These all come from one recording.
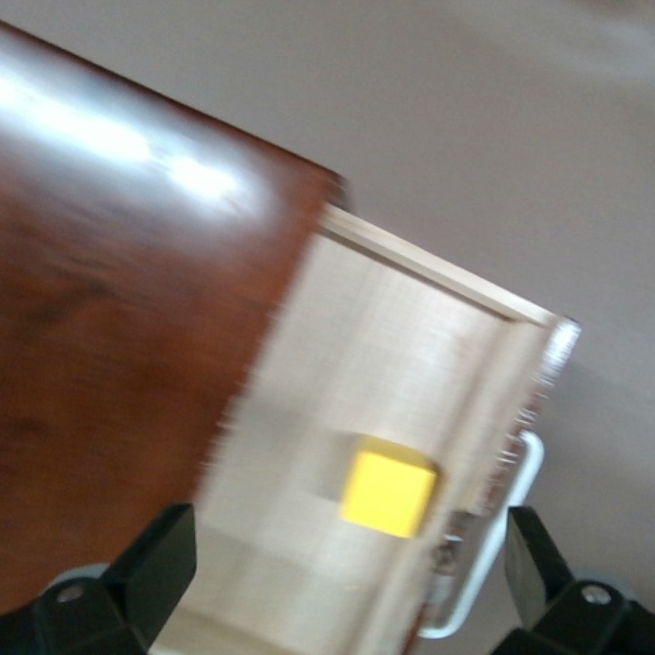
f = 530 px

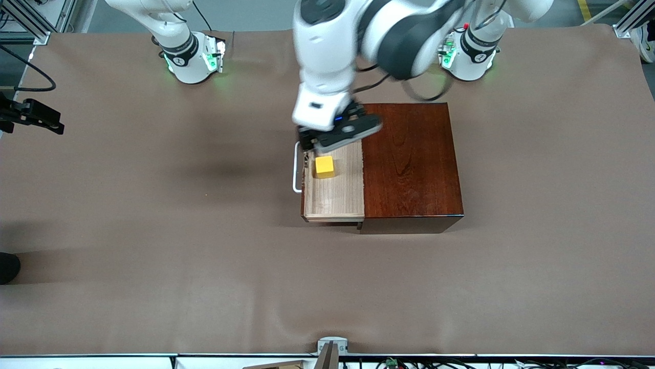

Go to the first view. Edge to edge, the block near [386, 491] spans 57 millimetres.
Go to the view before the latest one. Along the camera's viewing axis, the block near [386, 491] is 349 millimetres out.
